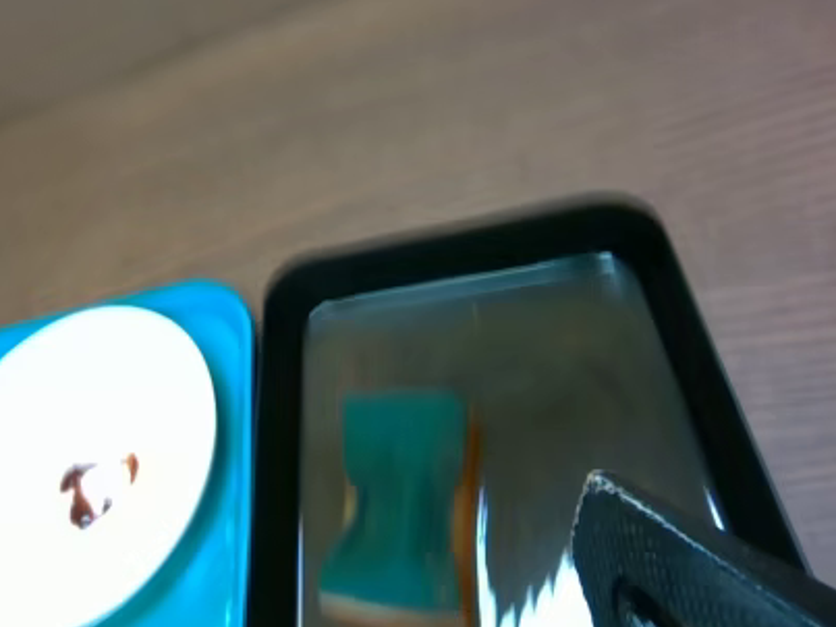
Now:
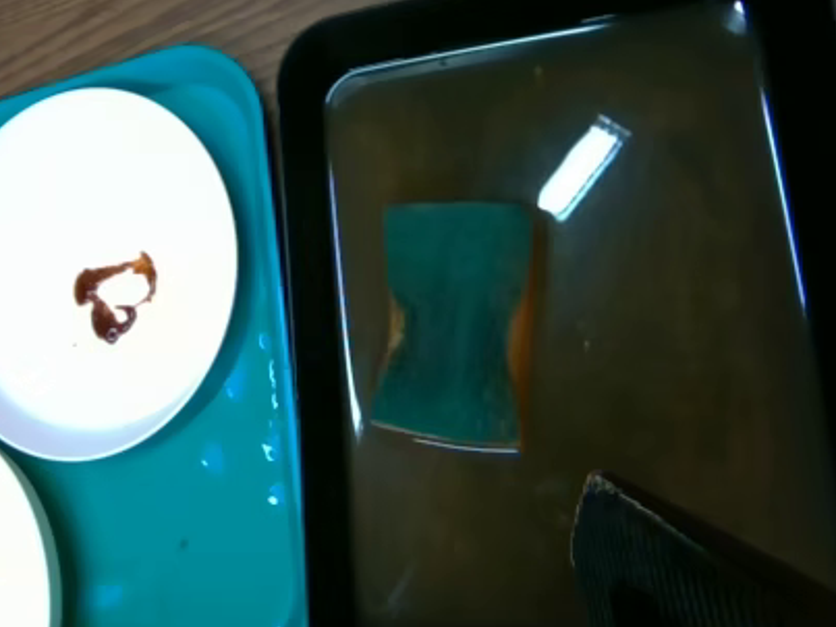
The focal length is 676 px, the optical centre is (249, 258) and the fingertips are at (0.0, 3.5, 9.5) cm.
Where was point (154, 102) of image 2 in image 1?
[164, 317]
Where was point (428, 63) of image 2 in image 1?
[387, 296]
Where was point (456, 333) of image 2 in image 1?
[400, 503]
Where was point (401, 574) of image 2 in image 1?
out of view
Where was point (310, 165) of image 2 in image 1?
[286, 367]
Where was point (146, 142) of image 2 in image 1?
[151, 352]
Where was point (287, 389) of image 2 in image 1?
[241, 563]
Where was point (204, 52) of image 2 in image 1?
[211, 288]
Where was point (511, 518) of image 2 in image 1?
out of view
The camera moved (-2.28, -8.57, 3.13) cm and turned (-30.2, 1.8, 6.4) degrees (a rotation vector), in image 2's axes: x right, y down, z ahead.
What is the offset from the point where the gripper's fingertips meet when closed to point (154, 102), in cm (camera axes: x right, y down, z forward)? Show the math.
Same point in image 1: (164, 317)
Lens distortion: small
Corrected for the turn = (164, 317) rotated by (30.2, -1.8, -6.4) degrees = (119, -48)
Parallax in y = -48 - 102 = -150 px
Pixels from centre = -48 - 258 = -306 px
Depth = (focal length * move down - pixels from centre * move ahead) / parallax = (676 * (-8.57) - (-306) * 3.13) / (-150) = (-5793.32 - (-957.78)) / (-150) = -4835.54 / (-150) = 32.2 cm
Right of the camera = (x - centre x) * depth / focal length = (154 - 249) * 32.2 / 676 = -4.5 cm
Down from the camera = (y - centre y) * depth / focal length = (102 - 258) * 32.2 / 676 = -7.4 cm
Offset = (right, down, depth) - fingertips = (-4.5, -7.4, 32.2) - (0.0, 3.5, 9.5) = (-4.5, -10.9, 22.7) cm
Would closing now pinch that exact spot? no
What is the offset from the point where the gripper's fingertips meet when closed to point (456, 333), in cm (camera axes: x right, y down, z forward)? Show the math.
Same point in image 1: (400, 503)
Lens distortion: small
Corrected for the turn = (400, 503) rotated by (30.2, -1.8, -6.4) degrees = (377, 119)
Parallax in y = 119 - 333 = -214 px
Pixels from centre = 119 - 258 = -139 px
Depth = (focal length * move down - pixels from centre * move ahead) / parallax = (676 * (-8.57) - (-139) * 3.13) / (-214) = (-5793.32 - (-435.07)) / (-214) = -5358.25 / (-214) = 25.0 cm
Right of the camera = (x - centre x) * depth / focal length = (456 - 249) * 25.0 / 676 = 7.7 cm
Down from the camera = (y - centre y) * depth / focal length = (333 - 258) * 25.0 / 676 = 2.8 cm
Offset = (right, down, depth) - fingertips = (7.7, 2.8, 25.0) - (0.0, 3.5, 9.5) = (7.7, -0.7, 15.5) cm
Would closing now pinch that exact spot? no
